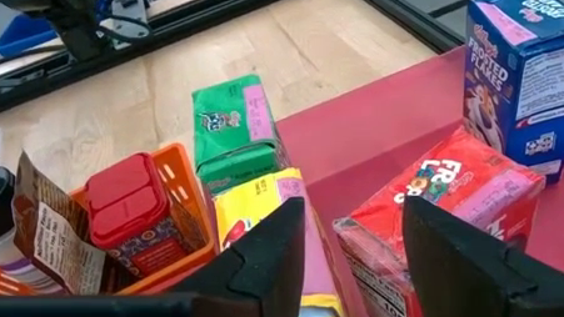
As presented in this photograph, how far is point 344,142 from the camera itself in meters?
0.316

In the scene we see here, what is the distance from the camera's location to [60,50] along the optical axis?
599 mm

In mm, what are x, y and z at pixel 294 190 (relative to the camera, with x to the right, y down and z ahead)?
(6, 13, 168)

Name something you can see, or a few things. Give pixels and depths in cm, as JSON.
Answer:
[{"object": "red box", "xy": [474, 176], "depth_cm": 14.9}]

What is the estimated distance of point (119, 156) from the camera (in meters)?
0.430

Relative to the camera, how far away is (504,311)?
58mm

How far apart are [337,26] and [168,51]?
0.775ft

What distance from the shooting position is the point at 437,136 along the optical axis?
325 mm

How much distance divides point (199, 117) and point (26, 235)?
0.103m

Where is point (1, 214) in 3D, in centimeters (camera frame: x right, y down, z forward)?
(-16.0, 3.2, 24.6)

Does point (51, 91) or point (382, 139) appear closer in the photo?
point (382, 139)

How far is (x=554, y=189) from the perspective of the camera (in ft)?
0.867

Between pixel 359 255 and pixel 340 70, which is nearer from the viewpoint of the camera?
pixel 359 255

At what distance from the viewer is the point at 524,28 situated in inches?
7.99

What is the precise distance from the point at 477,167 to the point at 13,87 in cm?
59.8

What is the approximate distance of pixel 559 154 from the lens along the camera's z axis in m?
0.245

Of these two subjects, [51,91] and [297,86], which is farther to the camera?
[51,91]
